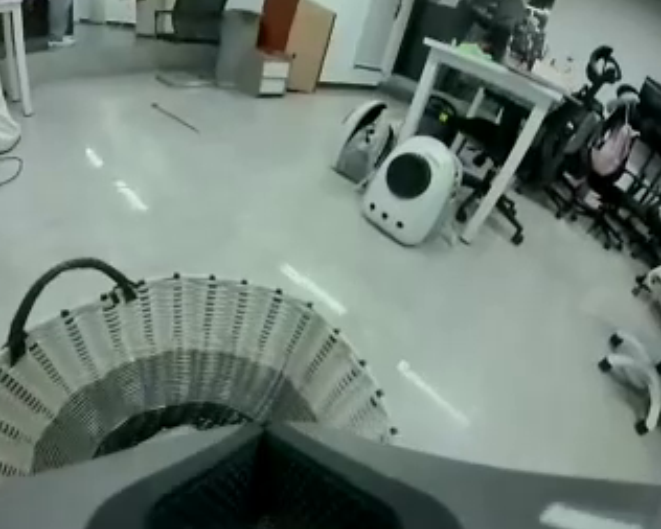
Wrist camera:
> Compute the depth difference, the spot at pixel (275, 134) minus the spot at pixel (411, 256). (in m)
That's about 0.6 meters.
> Which is the far one, the spot at pixel (114, 53) or the spot at pixel (149, 329)?
The spot at pixel (114, 53) is further.
> Which of the spot at pixel (132, 88) and the spot at pixel (486, 245) is at the greater distance from the camera?
I'd go with the spot at pixel (132, 88).
> How far is the spot at pixel (114, 53) away from the spot at pixel (411, 256), in m?
I get 3.3 meters.
> The spot at pixel (134, 222) — depth, in m?
The spot at pixel (134, 222) sits about 0.9 meters away.
